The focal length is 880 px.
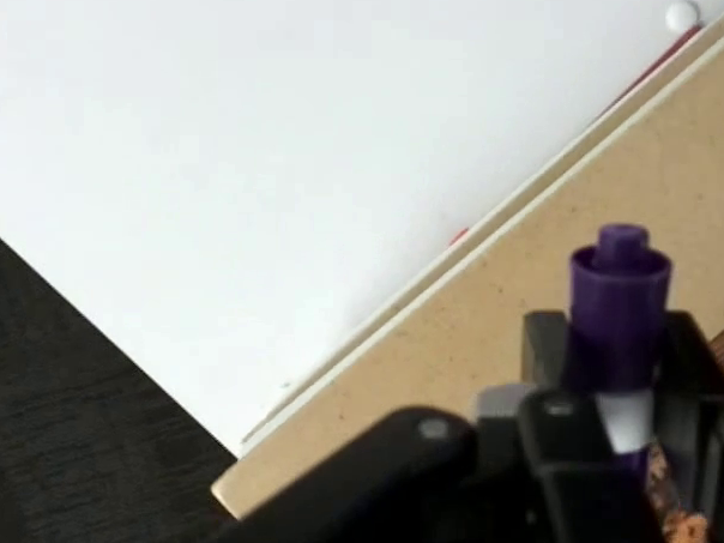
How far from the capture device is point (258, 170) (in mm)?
361

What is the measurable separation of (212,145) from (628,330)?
0.796 feet

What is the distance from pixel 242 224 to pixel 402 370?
122 millimetres

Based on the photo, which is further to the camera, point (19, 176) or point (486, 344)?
point (19, 176)

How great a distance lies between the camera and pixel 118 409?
3.363 feet

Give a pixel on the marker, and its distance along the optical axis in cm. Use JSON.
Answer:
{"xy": [620, 317], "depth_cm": 15.0}

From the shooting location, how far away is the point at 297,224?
0.364 m

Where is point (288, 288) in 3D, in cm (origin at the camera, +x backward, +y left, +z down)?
(-36.8, 3.0, 0.7)

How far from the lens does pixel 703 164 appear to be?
0.258 metres

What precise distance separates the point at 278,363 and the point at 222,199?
0.071 meters

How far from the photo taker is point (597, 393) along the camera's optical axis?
15.6 cm

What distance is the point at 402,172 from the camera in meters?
0.358

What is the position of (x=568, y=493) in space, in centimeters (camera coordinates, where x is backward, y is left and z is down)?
(-9.7, -2.3, 2.5)

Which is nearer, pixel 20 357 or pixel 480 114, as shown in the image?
pixel 480 114

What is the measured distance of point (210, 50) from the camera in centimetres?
35.5

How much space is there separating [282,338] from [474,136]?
0.378 feet

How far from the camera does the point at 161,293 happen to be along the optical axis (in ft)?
1.215

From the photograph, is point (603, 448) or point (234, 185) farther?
point (234, 185)
